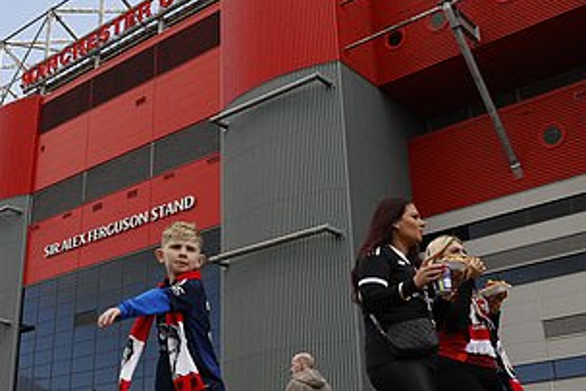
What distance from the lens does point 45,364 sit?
29234 millimetres

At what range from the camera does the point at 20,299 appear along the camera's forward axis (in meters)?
31.0

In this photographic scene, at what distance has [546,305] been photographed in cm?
2143

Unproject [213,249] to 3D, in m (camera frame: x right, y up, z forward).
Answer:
(-2.67, -1.78, 25.66)

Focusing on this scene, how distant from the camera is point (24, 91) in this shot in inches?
1458

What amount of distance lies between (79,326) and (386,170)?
13102 mm

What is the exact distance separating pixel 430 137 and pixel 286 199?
17.1ft

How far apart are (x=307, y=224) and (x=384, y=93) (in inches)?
208

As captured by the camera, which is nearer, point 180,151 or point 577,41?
point 577,41

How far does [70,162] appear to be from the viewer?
104 feet

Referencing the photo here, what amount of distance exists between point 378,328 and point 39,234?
96.2 ft

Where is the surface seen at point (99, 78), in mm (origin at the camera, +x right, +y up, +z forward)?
(-8249, 5016, 32406)

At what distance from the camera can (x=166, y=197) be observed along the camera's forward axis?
27.5 metres

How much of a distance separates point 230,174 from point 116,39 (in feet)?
39.8

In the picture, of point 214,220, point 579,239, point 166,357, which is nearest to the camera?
point 166,357

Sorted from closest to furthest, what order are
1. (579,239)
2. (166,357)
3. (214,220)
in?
(166,357) < (579,239) < (214,220)

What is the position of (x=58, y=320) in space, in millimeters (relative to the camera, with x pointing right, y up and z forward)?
(-9075, -4865, 29415)

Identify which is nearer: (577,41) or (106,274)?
(577,41)

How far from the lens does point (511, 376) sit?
18.2ft

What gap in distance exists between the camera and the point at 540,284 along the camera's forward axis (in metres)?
21.7

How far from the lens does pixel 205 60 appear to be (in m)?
28.5

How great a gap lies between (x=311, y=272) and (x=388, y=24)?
837 cm

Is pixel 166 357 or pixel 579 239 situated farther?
pixel 579 239
